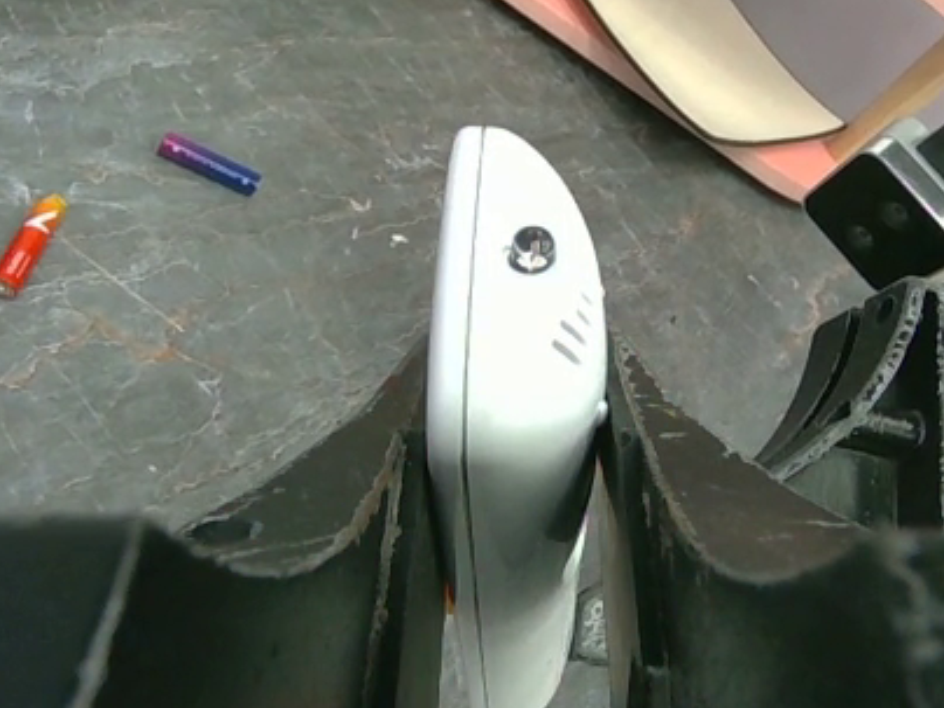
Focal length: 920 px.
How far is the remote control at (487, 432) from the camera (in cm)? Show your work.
True size ≈ 1.9 cm
Opposite edges: (422, 430), (593, 437)
Apparent size = √((593 − 422)² + (437 − 430)²) = 171 px
Depth = focal length × true size / apparent size = 920 × 1.9 / 171 = 10.2 cm
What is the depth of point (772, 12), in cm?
92.8
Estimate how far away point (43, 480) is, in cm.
28.2
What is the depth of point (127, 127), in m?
0.39
